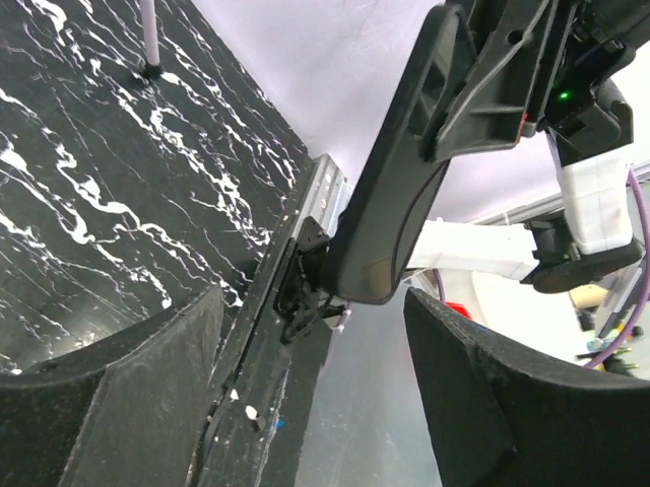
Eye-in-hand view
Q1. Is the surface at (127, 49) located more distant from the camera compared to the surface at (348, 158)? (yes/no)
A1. No

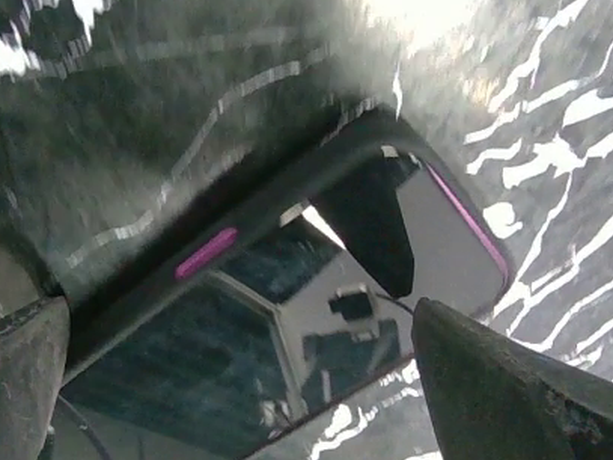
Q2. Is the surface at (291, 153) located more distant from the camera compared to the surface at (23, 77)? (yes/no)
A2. Yes

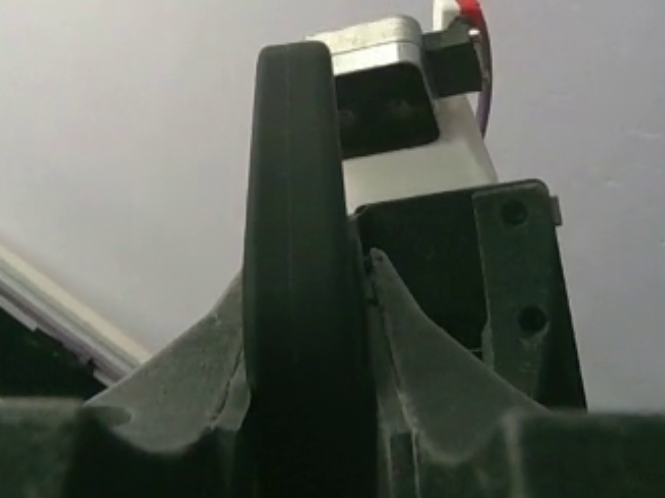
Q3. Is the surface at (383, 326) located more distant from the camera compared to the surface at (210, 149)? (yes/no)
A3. No

